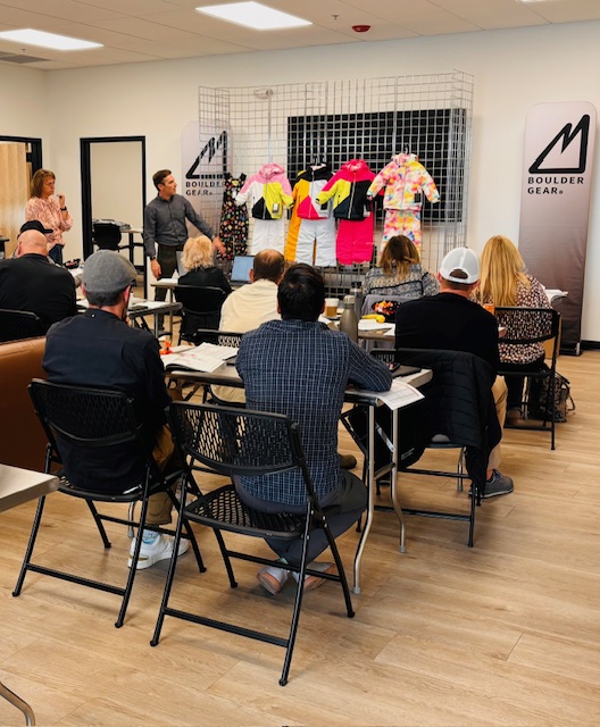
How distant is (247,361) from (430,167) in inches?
240

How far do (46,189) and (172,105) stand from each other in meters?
2.48

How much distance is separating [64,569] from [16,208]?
8.65 m

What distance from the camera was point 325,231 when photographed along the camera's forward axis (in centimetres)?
856

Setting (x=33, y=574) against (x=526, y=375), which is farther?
(x=526, y=375)

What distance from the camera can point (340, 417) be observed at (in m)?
2.93

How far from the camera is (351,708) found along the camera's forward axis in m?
2.44

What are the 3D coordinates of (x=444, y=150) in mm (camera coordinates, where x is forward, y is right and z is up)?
(8320, 1422, 2092)

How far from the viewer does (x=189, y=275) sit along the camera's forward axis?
6098 millimetres

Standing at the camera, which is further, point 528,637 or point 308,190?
point 308,190

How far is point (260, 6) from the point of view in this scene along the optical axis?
23.2 feet

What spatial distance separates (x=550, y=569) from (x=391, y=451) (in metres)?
0.78

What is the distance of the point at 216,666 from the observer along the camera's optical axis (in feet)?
8.72

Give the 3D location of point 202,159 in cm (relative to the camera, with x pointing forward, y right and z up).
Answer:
(946, -108, 228)

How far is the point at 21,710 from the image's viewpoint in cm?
232

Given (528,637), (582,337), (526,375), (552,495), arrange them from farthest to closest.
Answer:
1. (582,337)
2. (526,375)
3. (552,495)
4. (528,637)

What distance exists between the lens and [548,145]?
7.68 m

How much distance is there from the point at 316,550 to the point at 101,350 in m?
1.01

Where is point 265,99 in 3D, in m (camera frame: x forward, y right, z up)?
(9.22, -0.38, 2.87)

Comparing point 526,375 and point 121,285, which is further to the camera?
point 526,375

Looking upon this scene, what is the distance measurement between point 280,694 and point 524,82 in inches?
270

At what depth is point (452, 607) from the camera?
3.06 metres

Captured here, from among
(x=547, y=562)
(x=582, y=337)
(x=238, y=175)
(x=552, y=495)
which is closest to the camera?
(x=547, y=562)
